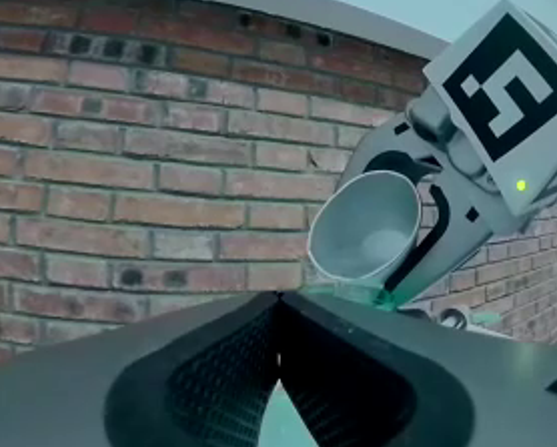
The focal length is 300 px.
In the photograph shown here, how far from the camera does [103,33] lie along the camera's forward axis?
447 mm

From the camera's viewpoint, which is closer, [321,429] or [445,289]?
[321,429]

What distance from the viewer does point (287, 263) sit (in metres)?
0.603

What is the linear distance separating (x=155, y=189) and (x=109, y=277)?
0.173 m

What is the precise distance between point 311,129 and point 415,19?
0.341 metres

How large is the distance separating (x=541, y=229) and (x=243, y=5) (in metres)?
1.265

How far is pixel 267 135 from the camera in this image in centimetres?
57.3

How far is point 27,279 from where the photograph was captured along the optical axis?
1.467 feet

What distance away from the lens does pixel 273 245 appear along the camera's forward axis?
0.591 m

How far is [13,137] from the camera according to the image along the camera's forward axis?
41.6 centimetres

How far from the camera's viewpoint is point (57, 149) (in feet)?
1.465

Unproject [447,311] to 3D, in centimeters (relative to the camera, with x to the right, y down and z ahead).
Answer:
(37.5, 21.1, 64.6)

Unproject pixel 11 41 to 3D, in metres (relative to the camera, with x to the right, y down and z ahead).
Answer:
(-0.511, -0.309, 0.388)

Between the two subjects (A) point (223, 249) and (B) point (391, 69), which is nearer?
(A) point (223, 249)

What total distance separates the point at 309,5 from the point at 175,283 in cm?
57.4

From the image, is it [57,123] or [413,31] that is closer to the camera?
[57,123]

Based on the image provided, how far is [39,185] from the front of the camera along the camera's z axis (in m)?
0.442

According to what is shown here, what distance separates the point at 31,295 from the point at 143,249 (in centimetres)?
21.8

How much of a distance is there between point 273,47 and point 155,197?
15.36 inches

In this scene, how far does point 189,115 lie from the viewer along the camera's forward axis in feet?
1.702

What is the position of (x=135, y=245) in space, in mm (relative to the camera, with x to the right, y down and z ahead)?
(-245, 45, 505)

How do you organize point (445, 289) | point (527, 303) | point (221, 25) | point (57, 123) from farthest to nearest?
point (527, 303)
point (445, 289)
point (221, 25)
point (57, 123)

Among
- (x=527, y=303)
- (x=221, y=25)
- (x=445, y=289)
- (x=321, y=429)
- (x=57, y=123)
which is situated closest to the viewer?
(x=321, y=429)
